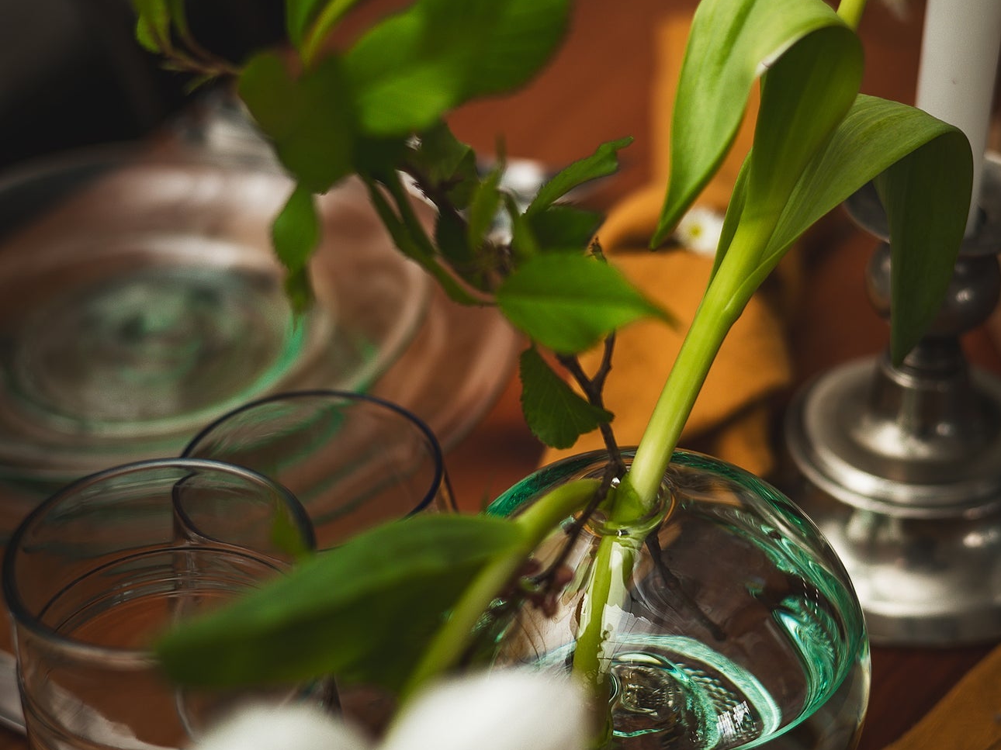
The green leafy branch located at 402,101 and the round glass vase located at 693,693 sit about 157 mm from each other.
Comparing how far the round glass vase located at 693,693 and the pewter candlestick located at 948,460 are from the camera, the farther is the pewter candlestick.
